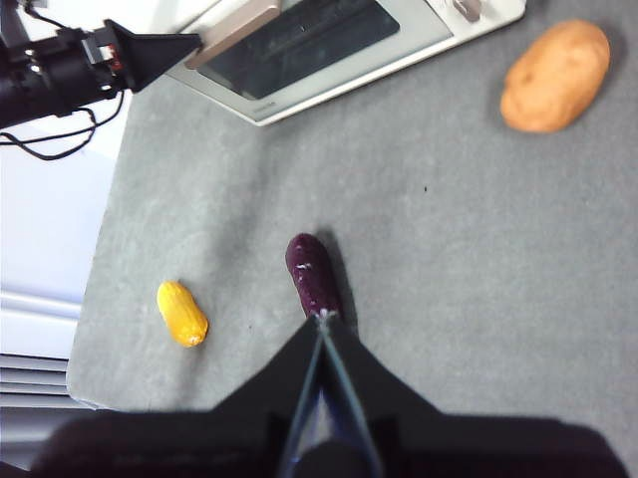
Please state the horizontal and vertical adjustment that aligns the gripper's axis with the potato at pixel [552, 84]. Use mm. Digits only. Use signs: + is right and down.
[169, -58]
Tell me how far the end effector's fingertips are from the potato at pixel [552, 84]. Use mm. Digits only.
300
